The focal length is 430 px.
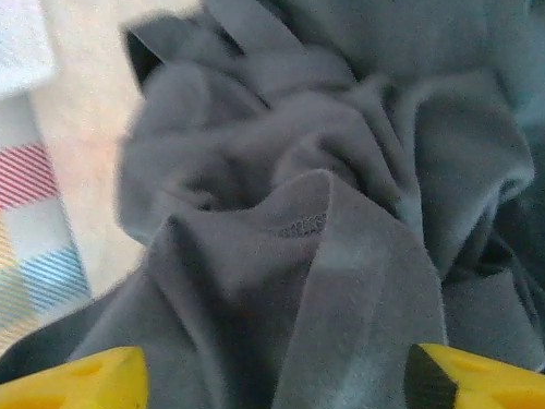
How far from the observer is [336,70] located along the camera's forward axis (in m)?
0.185

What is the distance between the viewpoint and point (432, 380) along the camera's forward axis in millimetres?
79

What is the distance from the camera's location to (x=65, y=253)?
0.701 meters

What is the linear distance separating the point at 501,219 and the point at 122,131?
35.7 centimetres

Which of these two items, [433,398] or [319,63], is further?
[319,63]

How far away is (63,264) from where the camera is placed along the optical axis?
699 millimetres

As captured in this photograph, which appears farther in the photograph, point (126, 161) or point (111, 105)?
point (111, 105)

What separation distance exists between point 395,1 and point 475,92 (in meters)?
0.051

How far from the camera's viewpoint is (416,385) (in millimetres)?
86

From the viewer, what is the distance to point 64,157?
1.877 ft

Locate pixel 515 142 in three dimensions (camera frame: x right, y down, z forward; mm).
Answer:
(86, -22, 152)

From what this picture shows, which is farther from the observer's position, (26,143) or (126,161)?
(26,143)

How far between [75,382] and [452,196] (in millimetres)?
132

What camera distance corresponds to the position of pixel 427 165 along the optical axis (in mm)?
159

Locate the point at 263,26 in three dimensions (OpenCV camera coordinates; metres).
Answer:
(-0.004, -0.085, 0.206)

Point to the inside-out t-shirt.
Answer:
(361, 216)

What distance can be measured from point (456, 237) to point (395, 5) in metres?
0.097

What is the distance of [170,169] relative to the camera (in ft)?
0.716
